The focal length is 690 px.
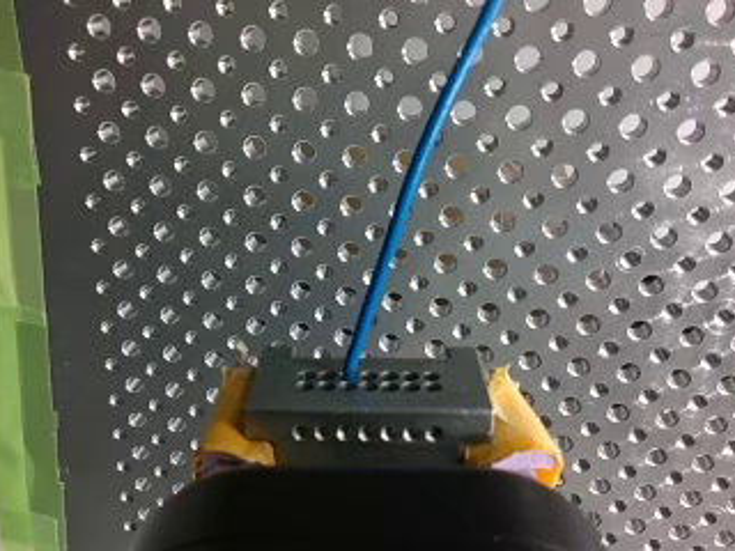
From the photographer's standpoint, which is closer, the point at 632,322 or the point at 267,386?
the point at 267,386

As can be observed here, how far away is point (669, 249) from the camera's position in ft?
0.880

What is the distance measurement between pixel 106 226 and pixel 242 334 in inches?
2.92

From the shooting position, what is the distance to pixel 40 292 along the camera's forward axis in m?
0.315

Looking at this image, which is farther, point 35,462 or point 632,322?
point 35,462

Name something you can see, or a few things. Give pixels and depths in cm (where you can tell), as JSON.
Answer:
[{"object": "blue cable", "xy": [405, 196]}, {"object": "dark grey connector", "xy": [368, 402], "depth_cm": 11.4}]

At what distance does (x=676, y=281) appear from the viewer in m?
0.273

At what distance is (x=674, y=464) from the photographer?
1.004ft

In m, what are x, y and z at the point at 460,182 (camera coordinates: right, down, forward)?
(0.036, -0.036, 0.269)

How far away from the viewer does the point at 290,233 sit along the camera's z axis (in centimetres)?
28.7

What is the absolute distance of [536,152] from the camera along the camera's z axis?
26.2 centimetres

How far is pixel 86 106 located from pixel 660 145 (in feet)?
0.726

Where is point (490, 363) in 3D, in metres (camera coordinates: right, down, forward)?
(0.053, 0.038, 0.298)

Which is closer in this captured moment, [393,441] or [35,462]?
[393,441]

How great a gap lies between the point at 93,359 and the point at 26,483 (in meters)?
0.096

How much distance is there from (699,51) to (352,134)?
0.406 ft

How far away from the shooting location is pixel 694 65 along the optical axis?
242 mm

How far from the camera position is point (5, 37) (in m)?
0.271
